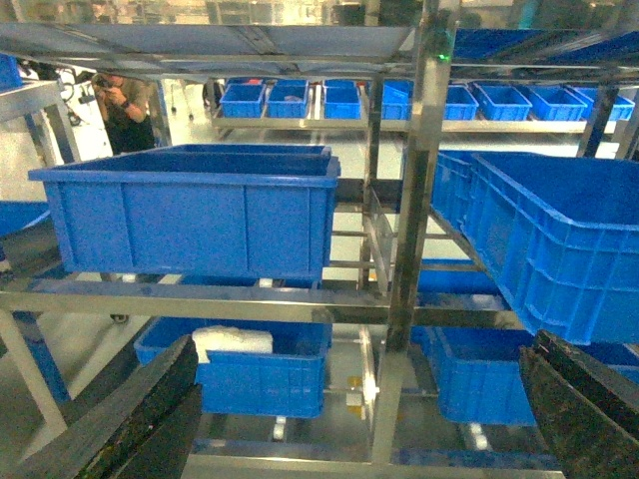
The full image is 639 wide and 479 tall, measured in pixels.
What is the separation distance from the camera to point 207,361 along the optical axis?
868mm

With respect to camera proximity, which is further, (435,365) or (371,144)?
(371,144)

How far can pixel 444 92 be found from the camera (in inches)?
18.30

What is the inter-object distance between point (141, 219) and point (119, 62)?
1.282 feet

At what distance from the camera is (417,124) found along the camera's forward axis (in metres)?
0.481

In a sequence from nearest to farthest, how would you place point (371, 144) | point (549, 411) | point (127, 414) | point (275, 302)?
point (127, 414) < point (549, 411) < point (275, 302) < point (371, 144)

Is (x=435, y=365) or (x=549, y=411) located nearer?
(x=549, y=411)

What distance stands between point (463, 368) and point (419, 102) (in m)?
0.597

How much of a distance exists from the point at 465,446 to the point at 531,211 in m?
0.867

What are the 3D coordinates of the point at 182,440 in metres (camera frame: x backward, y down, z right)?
(-0.090, 0.043, -0.033)

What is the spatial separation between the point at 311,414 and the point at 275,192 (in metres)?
0.549

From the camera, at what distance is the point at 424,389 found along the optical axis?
106.9 centimetres

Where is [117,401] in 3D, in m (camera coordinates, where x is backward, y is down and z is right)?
(-0.079, 0.030, -0.041)

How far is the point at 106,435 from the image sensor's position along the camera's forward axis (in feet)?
0.219

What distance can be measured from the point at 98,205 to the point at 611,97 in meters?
1.268

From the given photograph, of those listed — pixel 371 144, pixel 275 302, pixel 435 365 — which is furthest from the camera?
pixel 371 144

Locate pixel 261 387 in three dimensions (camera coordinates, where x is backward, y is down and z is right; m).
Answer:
(-0.889, 0.302, -0.148)

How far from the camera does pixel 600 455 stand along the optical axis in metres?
0.077

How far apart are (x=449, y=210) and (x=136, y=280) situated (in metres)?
0.713

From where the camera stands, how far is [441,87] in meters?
0.462

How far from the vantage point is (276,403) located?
904mm

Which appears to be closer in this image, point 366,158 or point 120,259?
point 120,259

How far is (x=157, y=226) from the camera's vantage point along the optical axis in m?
0.635
